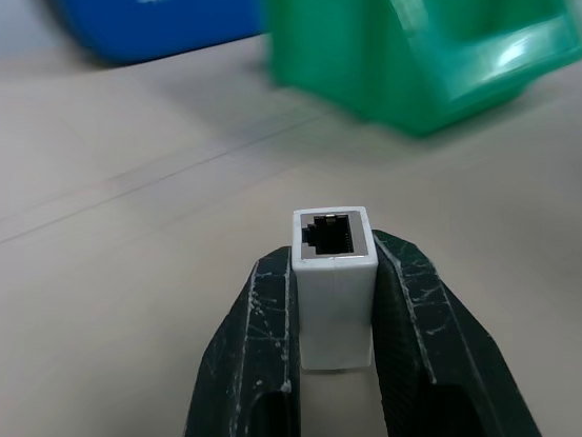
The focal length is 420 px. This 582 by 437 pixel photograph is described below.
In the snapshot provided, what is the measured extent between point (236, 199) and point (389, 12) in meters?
0.099

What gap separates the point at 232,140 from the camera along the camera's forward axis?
219 mm

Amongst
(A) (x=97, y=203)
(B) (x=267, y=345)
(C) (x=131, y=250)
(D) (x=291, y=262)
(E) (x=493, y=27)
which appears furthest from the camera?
(E) (x=493, y=27)

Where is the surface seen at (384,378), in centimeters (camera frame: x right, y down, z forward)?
(1.7, 2.8, 7.2)

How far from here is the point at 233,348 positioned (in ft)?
0.208

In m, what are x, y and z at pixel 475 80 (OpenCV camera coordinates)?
(0.079, -0.059, 0.178)

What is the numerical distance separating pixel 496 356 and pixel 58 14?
402 millimetres

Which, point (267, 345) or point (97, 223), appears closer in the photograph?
point (267, 345)

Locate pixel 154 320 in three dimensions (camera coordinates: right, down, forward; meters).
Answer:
(-0.036, 0.027, 0.109)

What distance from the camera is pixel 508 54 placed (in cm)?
18.7

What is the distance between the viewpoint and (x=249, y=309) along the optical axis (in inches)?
2.75

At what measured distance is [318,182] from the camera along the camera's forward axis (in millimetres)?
174

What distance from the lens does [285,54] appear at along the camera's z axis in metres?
0.257

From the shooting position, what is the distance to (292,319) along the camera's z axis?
0.068m

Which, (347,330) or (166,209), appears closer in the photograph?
(347,330)

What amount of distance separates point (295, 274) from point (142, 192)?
0.118 metres

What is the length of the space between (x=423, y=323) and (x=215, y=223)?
0.103m

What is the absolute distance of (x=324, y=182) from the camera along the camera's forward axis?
17.4 centimetres

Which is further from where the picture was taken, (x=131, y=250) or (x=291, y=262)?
(x=131, y=250)

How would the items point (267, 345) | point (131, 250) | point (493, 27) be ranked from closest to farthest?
point (267, 345) → point (131, 250) → point (493, 27)

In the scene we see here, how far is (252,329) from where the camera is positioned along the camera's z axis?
0.065m

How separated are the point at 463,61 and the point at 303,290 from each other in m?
0.140

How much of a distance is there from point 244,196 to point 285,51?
5.00 inches
